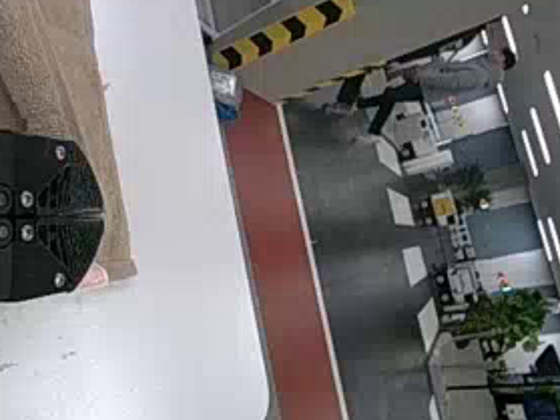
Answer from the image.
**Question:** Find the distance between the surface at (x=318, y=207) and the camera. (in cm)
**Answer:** Roughly 357 cm

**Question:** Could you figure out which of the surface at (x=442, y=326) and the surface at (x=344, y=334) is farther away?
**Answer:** The surface at (x=442, y=326)

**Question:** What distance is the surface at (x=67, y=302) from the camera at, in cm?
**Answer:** Roughly 31 cm

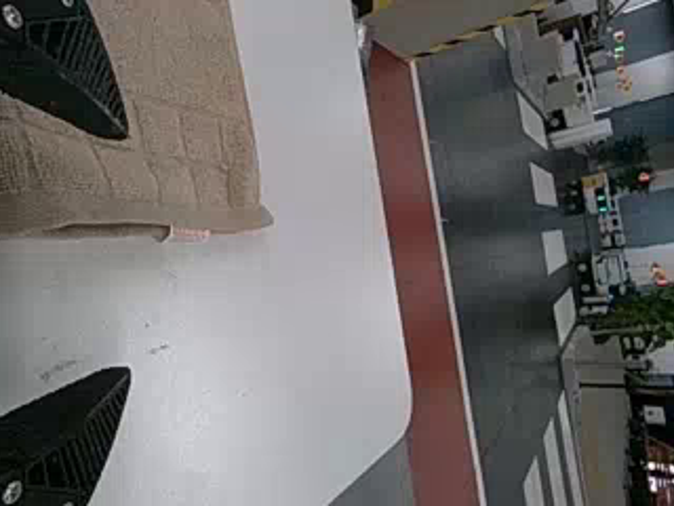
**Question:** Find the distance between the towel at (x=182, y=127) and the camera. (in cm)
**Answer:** Roughly 25 cm

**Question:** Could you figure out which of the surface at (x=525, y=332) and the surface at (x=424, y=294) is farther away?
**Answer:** The surface at (x=525, y=332)

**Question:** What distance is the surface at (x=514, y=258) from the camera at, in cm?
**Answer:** Roughly 464 cm

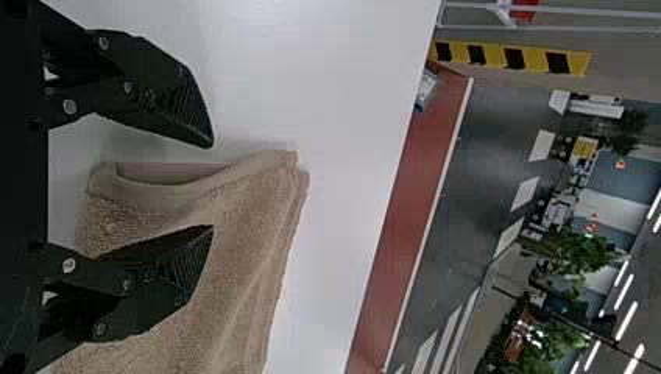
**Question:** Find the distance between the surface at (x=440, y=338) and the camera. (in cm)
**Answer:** Roughly 489 cm

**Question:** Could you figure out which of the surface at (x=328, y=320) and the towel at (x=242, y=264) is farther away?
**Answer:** The surface at (x=328, y=320)

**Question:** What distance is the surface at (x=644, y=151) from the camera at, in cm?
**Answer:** Roughly 1127 cm

